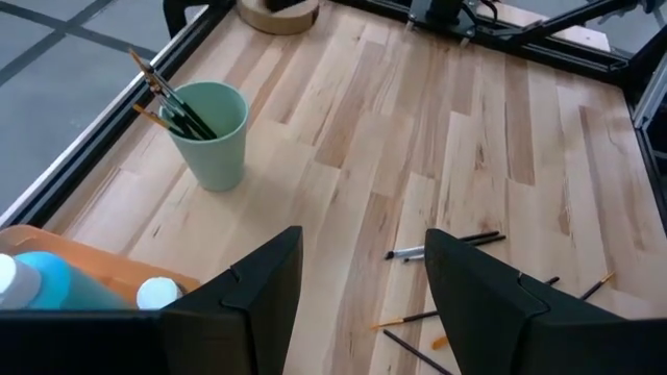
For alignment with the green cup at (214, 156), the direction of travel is left.
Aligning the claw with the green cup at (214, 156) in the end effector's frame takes 5 in to the left and 1 in down.
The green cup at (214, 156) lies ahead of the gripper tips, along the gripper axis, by 9 in.
